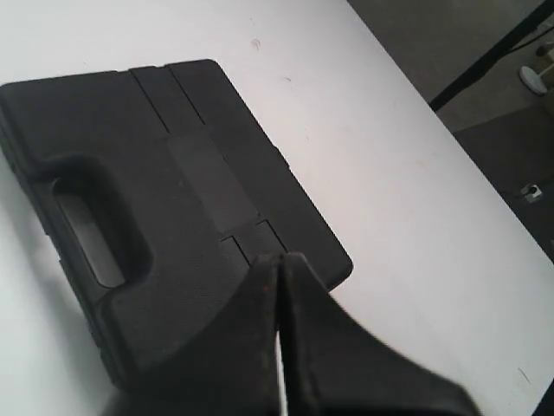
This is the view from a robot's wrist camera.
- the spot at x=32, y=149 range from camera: 31.0 centimetres.
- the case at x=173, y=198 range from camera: 34.1 centimetres.
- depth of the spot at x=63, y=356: 30.5 centimetres.
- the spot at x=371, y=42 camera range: 72.9 centimetres.
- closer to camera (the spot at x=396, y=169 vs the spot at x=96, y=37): The spot at x=96, y=37.
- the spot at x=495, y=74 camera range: 293.3 centimetres.
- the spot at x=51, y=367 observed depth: 29.8 centimetres.
